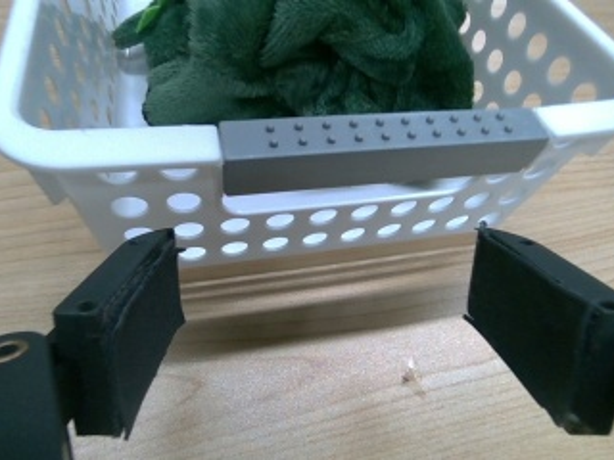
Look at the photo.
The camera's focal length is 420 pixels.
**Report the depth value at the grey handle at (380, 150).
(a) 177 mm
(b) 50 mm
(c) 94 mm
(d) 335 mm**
c

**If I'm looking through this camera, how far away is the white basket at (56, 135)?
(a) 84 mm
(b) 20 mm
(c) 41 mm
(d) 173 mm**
a

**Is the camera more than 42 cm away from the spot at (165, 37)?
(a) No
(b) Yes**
a

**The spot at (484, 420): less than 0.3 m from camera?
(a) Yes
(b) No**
a

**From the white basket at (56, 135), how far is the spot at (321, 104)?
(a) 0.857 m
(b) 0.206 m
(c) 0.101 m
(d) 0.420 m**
c

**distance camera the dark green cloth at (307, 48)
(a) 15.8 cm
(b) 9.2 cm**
a

